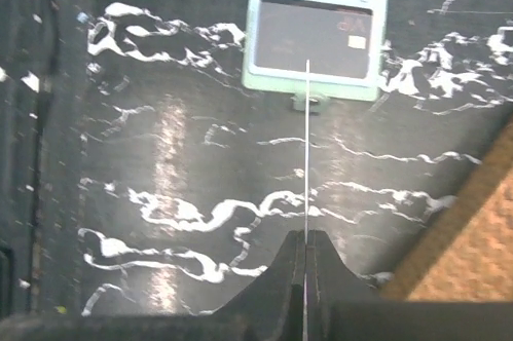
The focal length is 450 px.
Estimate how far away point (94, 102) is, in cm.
33.1
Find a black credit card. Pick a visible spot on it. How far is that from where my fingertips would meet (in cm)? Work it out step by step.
Where the fingertips would meet: pixel (307, 239), depth: about 14.9 cm
Black credit card: pixel (314, 31), depth: about 33.4 cm
Forward = object depth - fingertip depth = 33.4 - 14.9 = 18.5 cm
Right of the fingertips: about 0.2 cm
Down from the fingertips: about -13.2 cm
Distance = sqrt(forward^2 + right^2 + down^2) = sqrt(18.5^2 + 0.2^2 + (-13.2)^2) = 22.7 cm
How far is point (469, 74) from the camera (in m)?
0.355
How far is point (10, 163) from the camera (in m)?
0.330
